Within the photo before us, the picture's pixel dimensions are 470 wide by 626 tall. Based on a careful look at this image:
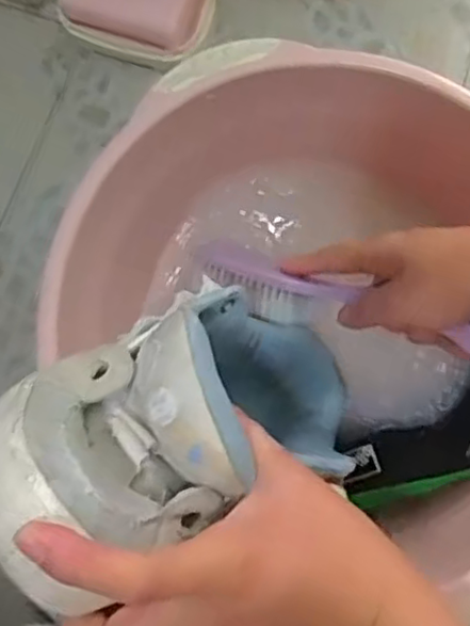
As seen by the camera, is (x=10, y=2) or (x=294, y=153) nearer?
(x=294, y=153)

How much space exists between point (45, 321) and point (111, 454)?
10.7 cm

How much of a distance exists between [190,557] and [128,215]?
0.732 ft

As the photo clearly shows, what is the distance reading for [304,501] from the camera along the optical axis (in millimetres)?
302

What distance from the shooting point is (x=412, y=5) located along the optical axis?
536 millimetres

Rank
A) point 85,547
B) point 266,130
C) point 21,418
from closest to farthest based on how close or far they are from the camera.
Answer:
1. point 85,547
2. point 21,418
3. point 266,130

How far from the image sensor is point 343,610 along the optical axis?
293 millimetres

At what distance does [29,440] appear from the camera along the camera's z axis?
267 mm

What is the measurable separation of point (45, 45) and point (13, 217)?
148 mm

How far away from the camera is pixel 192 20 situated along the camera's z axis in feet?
1.724

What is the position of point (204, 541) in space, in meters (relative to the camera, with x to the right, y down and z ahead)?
(-0.011, 0.085, 0.276)

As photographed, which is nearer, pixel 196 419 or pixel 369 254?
pixel 196 419

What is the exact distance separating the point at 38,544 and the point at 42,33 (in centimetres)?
44.9

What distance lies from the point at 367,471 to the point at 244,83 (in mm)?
254

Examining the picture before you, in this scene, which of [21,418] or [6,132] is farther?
[6,132]

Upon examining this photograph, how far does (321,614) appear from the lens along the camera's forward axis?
0.968 ft

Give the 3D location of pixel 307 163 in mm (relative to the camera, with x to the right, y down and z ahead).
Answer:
(52, -108, 481)

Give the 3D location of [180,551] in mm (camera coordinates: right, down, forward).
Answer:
(-19, 86, 268)

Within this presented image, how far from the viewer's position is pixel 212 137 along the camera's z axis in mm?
438

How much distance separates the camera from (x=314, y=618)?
297 millimetres

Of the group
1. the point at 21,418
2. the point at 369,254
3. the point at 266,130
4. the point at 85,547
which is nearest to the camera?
the point at 85,547

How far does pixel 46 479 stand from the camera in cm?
25.7

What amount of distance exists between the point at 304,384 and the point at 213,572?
7.26 inches
